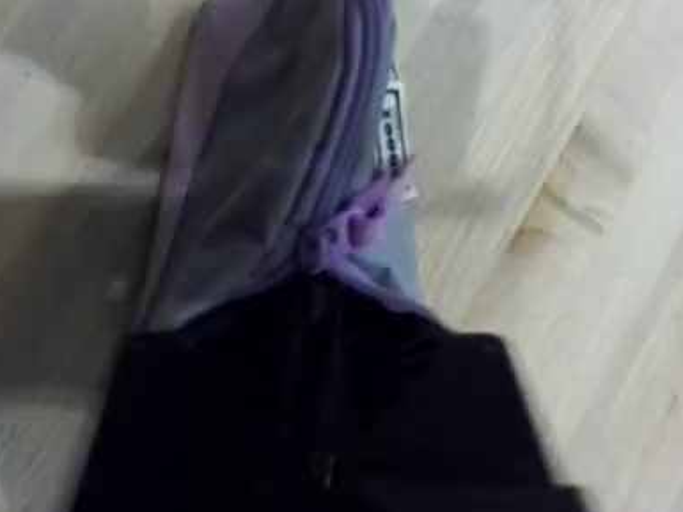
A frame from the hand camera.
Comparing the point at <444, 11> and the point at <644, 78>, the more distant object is the point at <644, 78>.
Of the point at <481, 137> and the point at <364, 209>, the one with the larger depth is the point at <481, 137>.
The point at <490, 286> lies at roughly 0.302 m from the camera.
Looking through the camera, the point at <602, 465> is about 0.345 m away.
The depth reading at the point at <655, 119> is 0.336 m.
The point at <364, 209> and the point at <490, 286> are 0.120 m apart.
